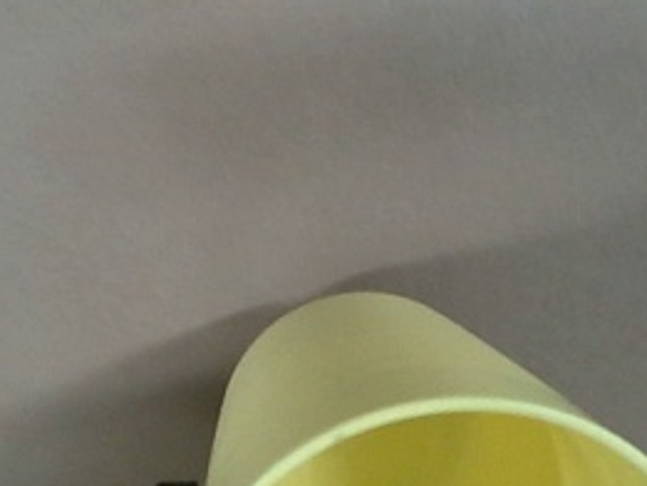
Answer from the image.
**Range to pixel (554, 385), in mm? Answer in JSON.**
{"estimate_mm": 227}

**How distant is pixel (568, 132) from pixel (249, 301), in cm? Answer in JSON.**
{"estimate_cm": 8.1}

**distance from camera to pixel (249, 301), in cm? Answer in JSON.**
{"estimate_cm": 21.3}

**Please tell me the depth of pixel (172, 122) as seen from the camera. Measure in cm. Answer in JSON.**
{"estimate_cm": 20.4}

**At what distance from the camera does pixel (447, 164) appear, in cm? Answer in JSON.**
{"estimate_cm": 21.6}

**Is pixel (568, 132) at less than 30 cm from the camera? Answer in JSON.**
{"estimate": true}

